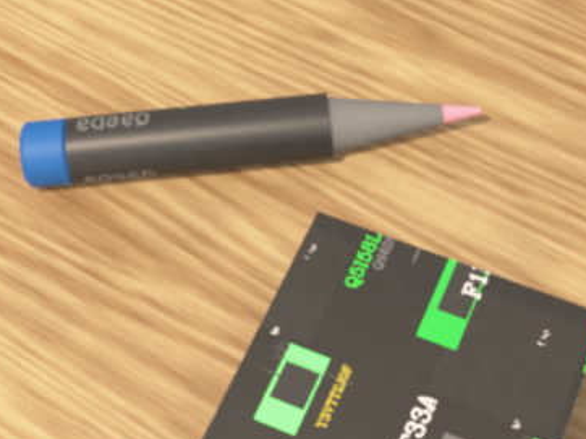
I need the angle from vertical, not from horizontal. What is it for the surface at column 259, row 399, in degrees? 90°
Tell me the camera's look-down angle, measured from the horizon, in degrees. 59°
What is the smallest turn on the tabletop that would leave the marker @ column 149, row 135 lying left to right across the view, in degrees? 4°
